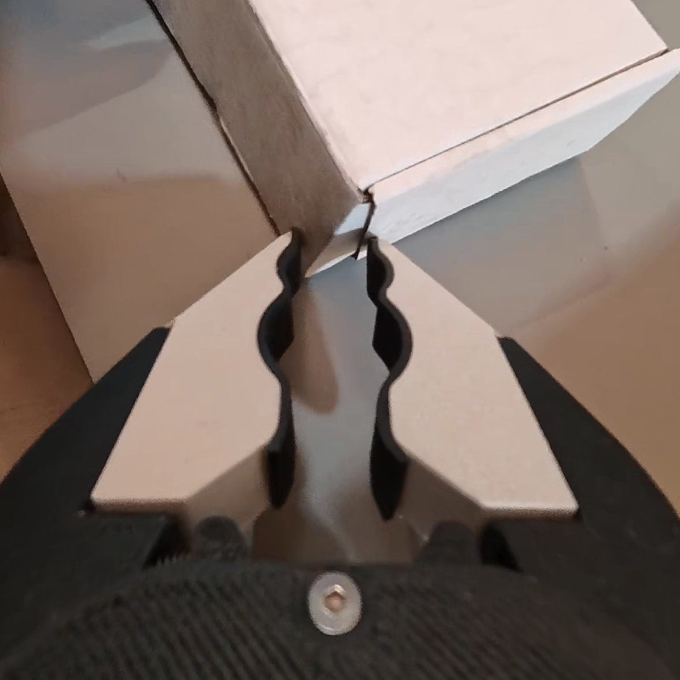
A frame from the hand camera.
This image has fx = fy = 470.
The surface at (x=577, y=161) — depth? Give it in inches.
7.1 in
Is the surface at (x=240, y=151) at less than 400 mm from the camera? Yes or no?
yes
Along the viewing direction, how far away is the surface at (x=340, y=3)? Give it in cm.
12.0 cm
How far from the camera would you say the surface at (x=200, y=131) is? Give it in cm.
17.0 cm
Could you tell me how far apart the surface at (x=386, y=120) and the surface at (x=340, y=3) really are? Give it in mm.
39 mm
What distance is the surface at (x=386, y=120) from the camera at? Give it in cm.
11.7 cm
